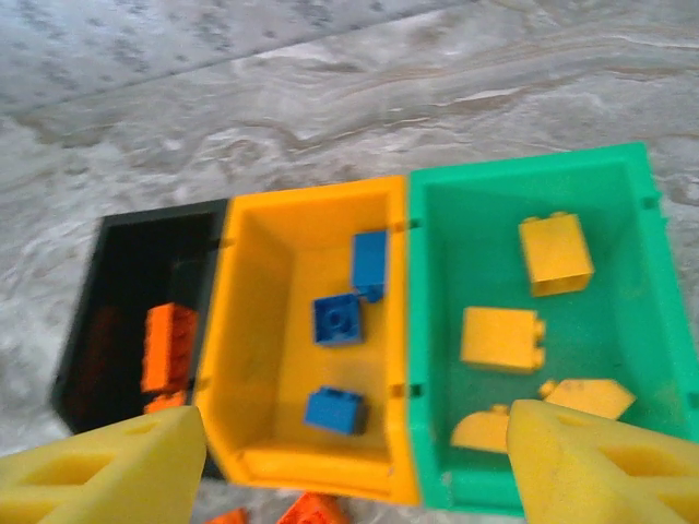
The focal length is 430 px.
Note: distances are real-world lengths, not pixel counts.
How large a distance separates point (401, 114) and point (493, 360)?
226 mm

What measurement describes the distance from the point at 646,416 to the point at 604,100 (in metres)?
0.222

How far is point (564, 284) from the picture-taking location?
25.4 cm

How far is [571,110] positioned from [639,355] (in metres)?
0.191

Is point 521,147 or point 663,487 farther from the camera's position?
point 521,147

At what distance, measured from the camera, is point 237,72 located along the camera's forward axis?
460 mm

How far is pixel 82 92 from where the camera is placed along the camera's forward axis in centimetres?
54.7

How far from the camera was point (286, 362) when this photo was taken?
31.3 centimetres

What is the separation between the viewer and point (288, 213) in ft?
0.932

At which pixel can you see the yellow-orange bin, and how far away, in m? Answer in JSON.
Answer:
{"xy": [257, 360], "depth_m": 0.284}

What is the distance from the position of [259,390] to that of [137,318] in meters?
0.132

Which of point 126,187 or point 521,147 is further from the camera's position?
point 126,187

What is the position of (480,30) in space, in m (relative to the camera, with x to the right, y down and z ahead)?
(0.113, -0.203, 0.369)

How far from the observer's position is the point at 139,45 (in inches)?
18.48

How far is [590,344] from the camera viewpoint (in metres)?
0.253

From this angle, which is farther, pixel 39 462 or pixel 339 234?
pixel 339 234

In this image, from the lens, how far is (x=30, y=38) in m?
0.475

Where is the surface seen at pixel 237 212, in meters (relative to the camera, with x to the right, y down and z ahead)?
(-0.075, -0.033, 0.282)
